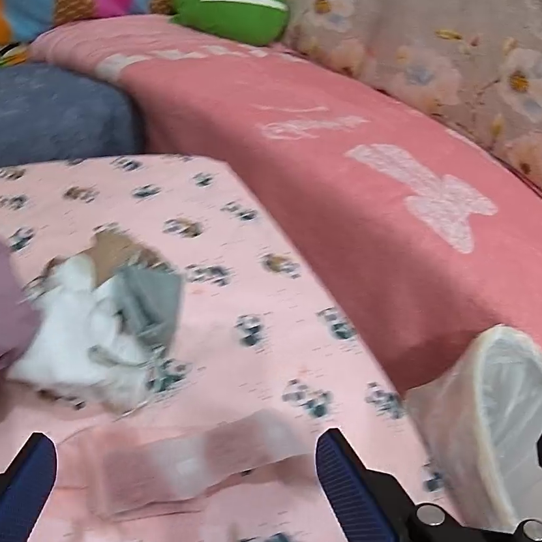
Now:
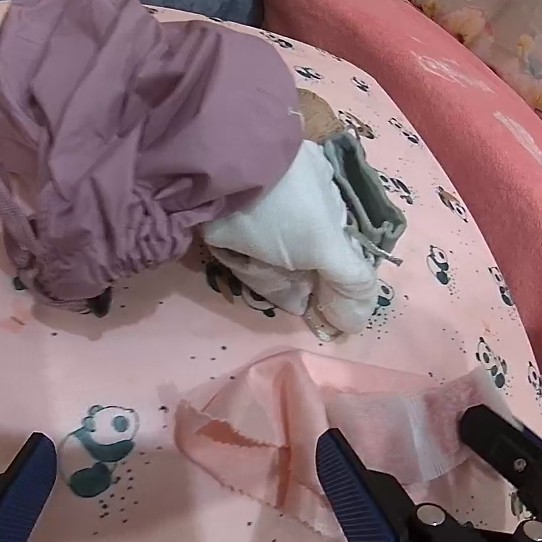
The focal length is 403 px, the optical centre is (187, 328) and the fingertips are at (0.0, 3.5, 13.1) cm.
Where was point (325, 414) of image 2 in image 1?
[103, 465]
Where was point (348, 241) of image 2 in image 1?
[86, 359]
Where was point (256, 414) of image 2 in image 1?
[69, 471]
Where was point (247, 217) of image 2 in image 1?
[24, 360]
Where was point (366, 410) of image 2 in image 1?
[138, 458]
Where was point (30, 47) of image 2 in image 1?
out of view
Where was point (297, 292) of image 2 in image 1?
[86, 391]
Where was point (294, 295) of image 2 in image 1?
[86, 393]
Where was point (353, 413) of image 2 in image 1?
[127, 461]
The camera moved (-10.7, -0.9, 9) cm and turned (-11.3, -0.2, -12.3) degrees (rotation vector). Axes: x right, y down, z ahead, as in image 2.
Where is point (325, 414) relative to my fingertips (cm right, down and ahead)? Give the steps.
Match in image 1: (103, 465)
Lens distortion: small
With the camera's turn undone = (103, 465) rotated by (11.3, 0.2, 12.3) degrees = (90, 362)
Parallax in x = 90 − 325 = -235 px
Pixels from centre = 90 − 187 = -97 px
Depth = (focal length × move right − pixels from centre × move ahead) ÷ parallax = (403 × (-10.7) − (-97) × 9) ÷ (-235) = (-4312.1 − (-873)) ÷ (-235) = -3439.1 ÷ (-235) = 14.6 cm
Right of the camera ≈ 5.3 cm
Down from the camera ≈ 3.3 cm
Offset = (right, down, depth) − fingertips = (5.3, 3.3, 14.6) − (0.0, 3.5, 13.1) = (5.3, -0.2, 1.5) cm
Between the fingers? no
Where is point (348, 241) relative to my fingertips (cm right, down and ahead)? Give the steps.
Match in image 1: (86, 359)
Lens distortion: significant, but it mostly cancels in the depth
With the camera's turn undone = (86, 359) rotated by (11.3, 0.2, 12.3) degrees = (91, 257)
Parallax in x = 91 − 348 = -257 px
Pixels from centre = 91 − 187 = -96 px
Depth = (focal length × move right − pixels from centre × move ahead) ÷ parallax = (403 × (-10.7) − (-96) × 9) ÷ (-257) = (-4312.1 − (-864)) ÷ (-257) = -3448.1 ÷ (-257) = 13.4 cm
Right of the camera ≈ 5.8 cm
Down from the camera ≈ -3.1 cm
Offset = (right, down, depth) − fingertips = (5.8, -3.1, 13.4) − (0.0, 3.5, 13.1) = (5.8, -6.6, 0.3) cm
Between the fingers? no
